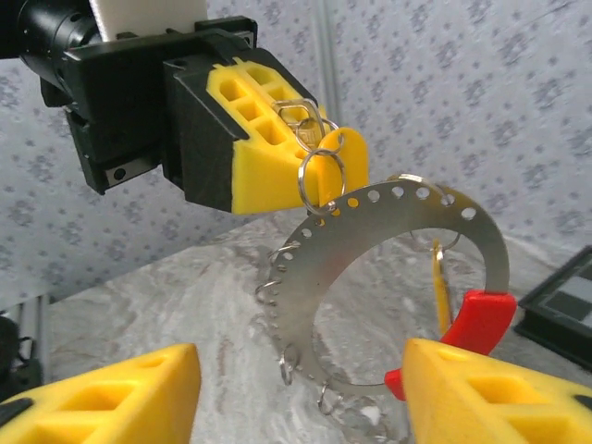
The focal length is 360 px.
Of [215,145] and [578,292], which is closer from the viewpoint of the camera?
[215,145]

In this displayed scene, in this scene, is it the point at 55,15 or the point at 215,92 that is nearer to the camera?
the point at 215,92

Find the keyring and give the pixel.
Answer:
(388, 222)

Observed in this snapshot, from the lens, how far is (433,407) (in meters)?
0.075

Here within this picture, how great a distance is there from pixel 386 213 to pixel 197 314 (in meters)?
0.488

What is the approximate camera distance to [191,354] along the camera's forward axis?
0.292ft

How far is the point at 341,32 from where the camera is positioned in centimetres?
82.8

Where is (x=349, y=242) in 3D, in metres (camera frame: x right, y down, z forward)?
(0.020, 0.008, 0.140)

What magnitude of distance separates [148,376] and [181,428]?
19 mm

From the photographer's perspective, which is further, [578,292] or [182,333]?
[182,333]

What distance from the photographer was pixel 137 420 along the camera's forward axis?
2.41 inches

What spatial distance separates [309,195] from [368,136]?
78.5 centimetres

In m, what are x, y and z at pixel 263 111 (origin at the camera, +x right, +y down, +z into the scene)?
(-0.013, -0.043, 0.139)

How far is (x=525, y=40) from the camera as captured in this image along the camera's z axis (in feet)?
1.746

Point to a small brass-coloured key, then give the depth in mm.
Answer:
(297, 120), 145 mm

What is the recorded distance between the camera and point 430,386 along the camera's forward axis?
0.076m

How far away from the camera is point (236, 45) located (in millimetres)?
154

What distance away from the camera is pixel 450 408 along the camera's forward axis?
6.7cm

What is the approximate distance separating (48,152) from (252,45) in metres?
0.600
